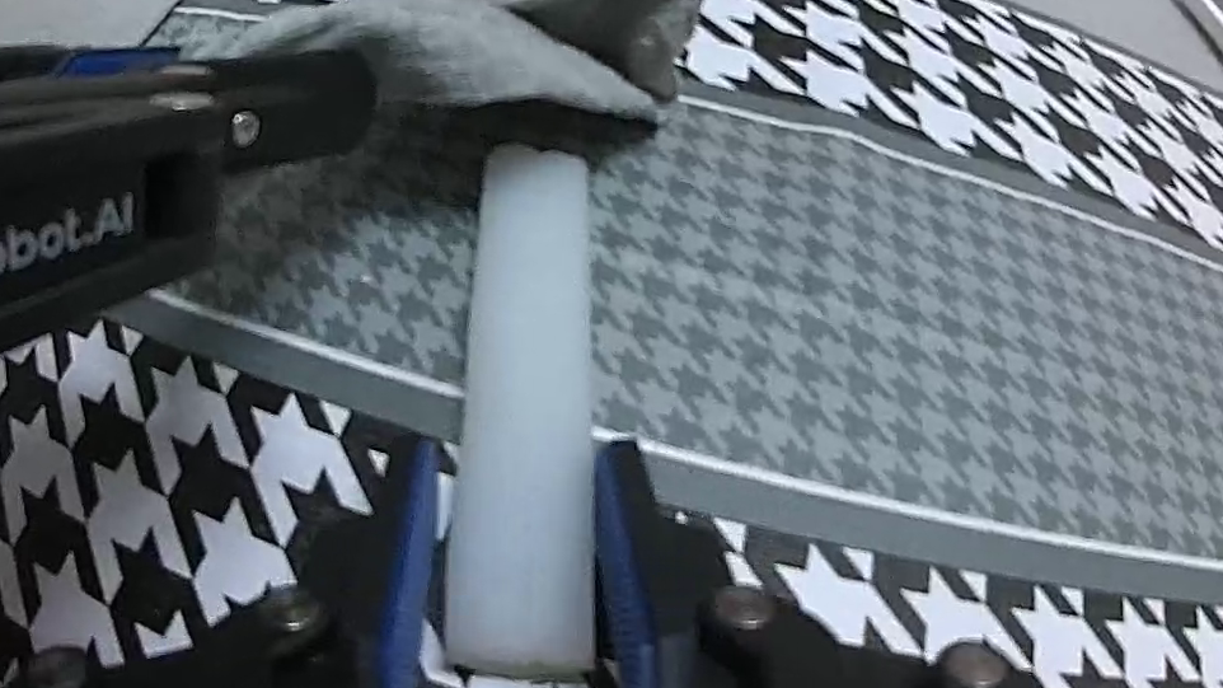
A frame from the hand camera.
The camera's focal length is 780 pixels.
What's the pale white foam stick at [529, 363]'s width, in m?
around 0.022 m

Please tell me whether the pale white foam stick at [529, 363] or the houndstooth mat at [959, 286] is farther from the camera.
the houndstooth mat

